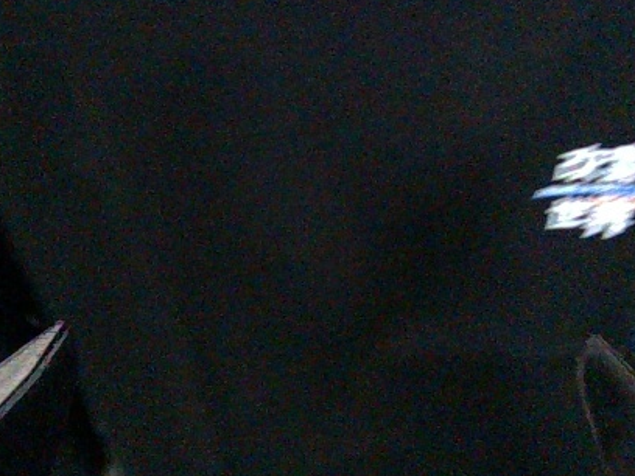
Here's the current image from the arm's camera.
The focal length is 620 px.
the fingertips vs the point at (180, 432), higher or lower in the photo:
higher
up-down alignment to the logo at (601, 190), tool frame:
37 mm down
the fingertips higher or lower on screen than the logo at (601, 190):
lower
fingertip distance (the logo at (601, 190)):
184 mm
